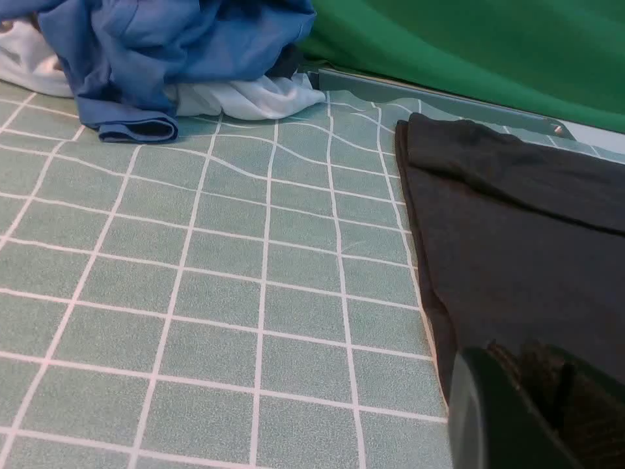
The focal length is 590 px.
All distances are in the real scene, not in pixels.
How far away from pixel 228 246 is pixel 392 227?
12.5cm

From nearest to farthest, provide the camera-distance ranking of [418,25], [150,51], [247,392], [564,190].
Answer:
[247,392]
[150,51]
[564,190]
[418,25]

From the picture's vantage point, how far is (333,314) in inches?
12.99

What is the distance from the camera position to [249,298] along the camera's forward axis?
1.063 ft

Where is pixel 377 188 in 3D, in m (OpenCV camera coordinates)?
(0.050, -0.036, 0.459)

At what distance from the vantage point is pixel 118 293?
303 mm

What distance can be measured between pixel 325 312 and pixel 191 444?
0.113 m

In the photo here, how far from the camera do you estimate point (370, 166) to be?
0.486m

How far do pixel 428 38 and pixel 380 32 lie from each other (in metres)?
0.053

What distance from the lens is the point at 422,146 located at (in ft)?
1.727

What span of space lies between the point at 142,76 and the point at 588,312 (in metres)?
0.342

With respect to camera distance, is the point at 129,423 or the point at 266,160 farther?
the point at 266,160

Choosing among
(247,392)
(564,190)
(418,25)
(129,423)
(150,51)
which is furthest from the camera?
(418,25)

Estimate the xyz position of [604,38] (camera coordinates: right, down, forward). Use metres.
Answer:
(0.305, -0.205, 0.635)

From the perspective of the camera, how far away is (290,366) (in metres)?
0.292

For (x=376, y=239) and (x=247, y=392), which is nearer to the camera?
(x=247, y=392)

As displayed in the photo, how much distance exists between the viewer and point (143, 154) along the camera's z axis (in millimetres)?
413

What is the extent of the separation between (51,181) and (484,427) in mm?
341

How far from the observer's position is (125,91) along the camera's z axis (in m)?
0.425

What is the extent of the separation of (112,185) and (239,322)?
138mm

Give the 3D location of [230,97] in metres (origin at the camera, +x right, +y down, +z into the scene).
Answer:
(-0.067, -0.111, 0.474)

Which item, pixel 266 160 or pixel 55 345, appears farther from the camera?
pixel 266 160

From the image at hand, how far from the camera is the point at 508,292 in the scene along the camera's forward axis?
1.271ft
